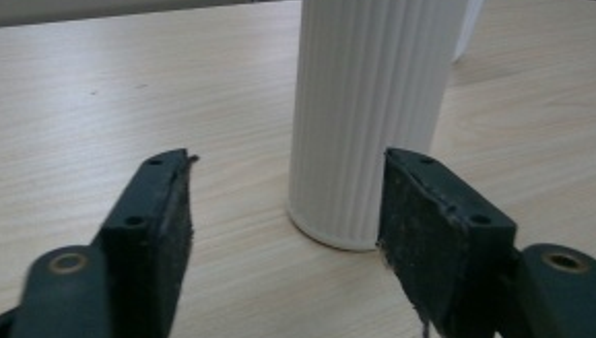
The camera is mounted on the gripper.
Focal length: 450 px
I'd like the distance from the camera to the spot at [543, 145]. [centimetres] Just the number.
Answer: 31.7
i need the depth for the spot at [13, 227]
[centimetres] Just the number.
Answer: 18.1
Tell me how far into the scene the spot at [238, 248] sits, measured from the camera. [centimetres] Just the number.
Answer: 19.0
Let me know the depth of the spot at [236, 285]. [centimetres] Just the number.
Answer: 17.2
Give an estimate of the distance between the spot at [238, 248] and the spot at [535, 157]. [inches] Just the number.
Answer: 8.2
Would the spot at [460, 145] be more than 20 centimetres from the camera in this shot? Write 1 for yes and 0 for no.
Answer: 1
